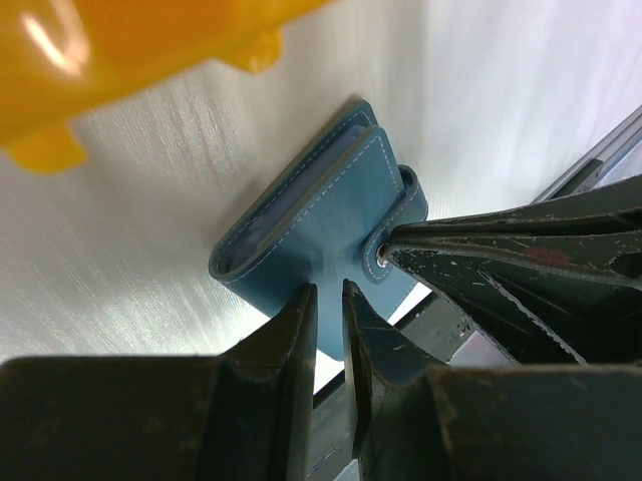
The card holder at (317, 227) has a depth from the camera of 13 cm.
